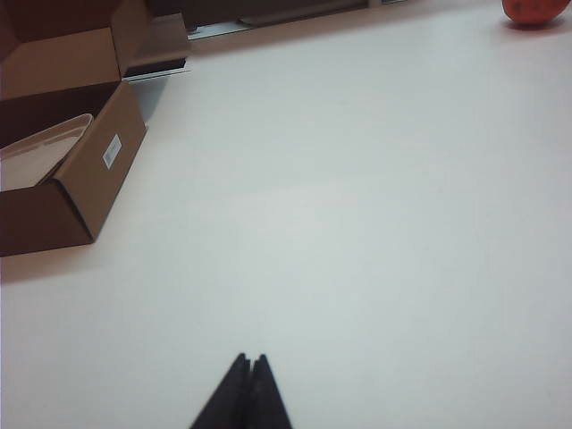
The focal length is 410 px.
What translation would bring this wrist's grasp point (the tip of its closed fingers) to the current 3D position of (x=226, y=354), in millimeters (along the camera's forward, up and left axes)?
(133, -42, 27)

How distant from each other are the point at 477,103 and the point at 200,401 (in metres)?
0.362

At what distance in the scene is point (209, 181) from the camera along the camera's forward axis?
0.366 m

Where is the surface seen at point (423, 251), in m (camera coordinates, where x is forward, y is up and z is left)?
(0.265, -0.025, -0.086)

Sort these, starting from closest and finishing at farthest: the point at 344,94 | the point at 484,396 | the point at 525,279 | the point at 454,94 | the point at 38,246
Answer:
1. the point at 484,396
2. the point at 525,279
3. the point at 38,246
4. the point at 454,94
5. the point at 344,94

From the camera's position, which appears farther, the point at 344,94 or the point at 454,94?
the point at 344,94

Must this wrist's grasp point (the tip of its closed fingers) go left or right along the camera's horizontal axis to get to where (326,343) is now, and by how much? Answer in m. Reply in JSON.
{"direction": "right", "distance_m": 0.029}

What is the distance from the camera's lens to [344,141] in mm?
384

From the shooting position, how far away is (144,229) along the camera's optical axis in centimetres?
32.7

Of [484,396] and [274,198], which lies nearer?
[484,396]

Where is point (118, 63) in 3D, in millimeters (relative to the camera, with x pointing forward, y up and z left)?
(416, 152, 176)

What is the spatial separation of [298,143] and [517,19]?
363mm

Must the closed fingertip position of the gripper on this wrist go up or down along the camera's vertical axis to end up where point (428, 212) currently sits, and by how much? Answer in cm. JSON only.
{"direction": "up", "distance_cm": 3.8}

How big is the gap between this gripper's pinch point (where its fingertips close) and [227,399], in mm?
16

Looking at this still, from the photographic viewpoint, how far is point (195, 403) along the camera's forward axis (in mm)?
210

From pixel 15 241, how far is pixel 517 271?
0.356 metres

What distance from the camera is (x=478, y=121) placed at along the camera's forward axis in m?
0.376

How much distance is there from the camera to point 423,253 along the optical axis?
26.4cm

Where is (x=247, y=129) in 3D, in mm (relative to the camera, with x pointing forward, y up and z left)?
(432, 89, 47)

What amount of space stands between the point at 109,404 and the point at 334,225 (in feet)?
0.580

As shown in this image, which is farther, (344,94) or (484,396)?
(344,94)

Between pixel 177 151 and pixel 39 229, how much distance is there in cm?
15.1

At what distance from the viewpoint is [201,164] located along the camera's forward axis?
391mm

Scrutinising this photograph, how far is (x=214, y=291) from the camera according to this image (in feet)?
0.870

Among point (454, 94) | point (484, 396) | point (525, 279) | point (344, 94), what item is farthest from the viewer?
point (344, 94)

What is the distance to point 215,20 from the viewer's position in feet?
2.247

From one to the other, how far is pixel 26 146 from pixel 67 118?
5.2 centimetres
